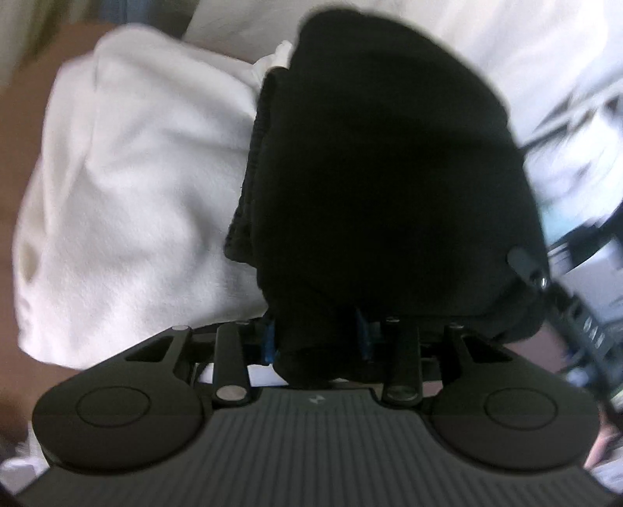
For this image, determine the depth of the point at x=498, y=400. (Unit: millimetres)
about 52 millimetres
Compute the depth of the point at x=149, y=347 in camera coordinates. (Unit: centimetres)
about 8.0 centimetres
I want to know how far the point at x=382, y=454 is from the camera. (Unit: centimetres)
about 4.7 centimetres
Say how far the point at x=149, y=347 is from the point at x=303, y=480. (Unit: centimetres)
about 6.7 centimetres
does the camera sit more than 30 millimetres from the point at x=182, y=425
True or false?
true
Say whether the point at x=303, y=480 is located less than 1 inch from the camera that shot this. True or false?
false
